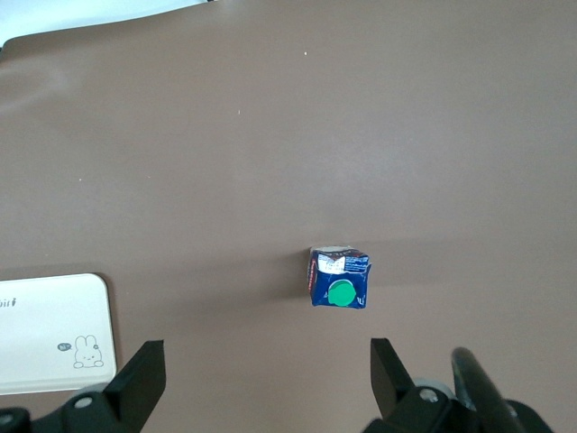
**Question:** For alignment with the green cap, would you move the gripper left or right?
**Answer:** Right.

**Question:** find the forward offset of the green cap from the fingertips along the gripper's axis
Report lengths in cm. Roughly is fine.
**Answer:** 26 centimeters.

